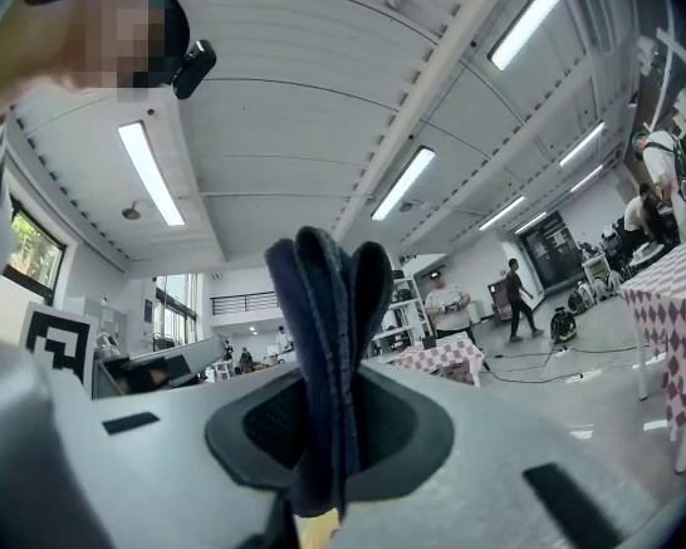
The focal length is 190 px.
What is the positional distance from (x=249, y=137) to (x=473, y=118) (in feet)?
8.212

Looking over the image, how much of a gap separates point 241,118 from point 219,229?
169.0 centimetres

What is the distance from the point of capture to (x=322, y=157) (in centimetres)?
182.7

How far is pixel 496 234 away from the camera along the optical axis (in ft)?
15.517

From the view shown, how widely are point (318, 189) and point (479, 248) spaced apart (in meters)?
5.276

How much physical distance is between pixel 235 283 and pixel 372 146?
6.139 metres

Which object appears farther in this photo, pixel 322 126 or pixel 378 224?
pixel 378 224

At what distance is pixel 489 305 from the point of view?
5.059 metres

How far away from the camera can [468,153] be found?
2.156m

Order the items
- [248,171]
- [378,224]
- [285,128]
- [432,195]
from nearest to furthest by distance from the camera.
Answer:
[285,128]
[248,171]
[432,195]
[378,224]

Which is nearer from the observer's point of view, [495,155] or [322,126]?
[322,126]

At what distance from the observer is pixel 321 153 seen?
1.777m

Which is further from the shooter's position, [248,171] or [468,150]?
[468,150]

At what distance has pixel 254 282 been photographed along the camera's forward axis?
6.269 meters

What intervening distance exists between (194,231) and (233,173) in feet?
4.147

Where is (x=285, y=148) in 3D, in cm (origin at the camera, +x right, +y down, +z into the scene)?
(-55.8, -124.9, 160.8)

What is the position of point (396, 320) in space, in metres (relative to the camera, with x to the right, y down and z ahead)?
(1.663, 1.449, 5.738)

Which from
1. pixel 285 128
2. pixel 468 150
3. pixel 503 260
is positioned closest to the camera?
pixel 285 128

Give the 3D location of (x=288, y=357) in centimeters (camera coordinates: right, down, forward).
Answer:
(-134.1, 208.2, 440.9)

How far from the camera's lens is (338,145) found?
5.667 feet

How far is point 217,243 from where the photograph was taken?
2409 millimetres

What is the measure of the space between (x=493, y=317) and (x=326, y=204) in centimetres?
593.6

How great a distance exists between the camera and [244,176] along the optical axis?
1.749 meters
